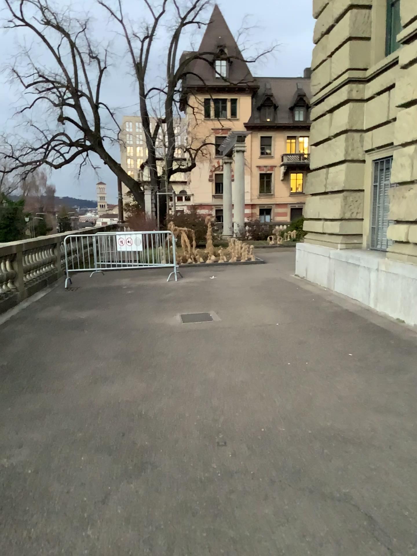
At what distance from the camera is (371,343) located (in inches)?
190

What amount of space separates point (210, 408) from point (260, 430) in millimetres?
501

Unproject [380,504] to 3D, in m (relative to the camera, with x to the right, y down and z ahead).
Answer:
(0.86, 1.16, 2.30)

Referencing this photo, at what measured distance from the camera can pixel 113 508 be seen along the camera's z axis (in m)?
2.35

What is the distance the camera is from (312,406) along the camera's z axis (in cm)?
344

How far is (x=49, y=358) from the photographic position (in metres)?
4.82

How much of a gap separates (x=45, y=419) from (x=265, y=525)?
1.91m

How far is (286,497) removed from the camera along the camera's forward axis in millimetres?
2375

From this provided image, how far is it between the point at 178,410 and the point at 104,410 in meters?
0.57

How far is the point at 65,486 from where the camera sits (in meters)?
2.55

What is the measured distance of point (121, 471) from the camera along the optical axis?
268cm

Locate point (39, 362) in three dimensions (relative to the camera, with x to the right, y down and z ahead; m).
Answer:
(-1.72, 0.93, 4.70)

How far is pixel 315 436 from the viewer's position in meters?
2.99

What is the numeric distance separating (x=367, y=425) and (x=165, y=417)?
141 cm

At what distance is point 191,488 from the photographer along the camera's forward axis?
8.16 feet

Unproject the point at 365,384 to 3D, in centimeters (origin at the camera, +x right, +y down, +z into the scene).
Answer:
(130, 93, 379)
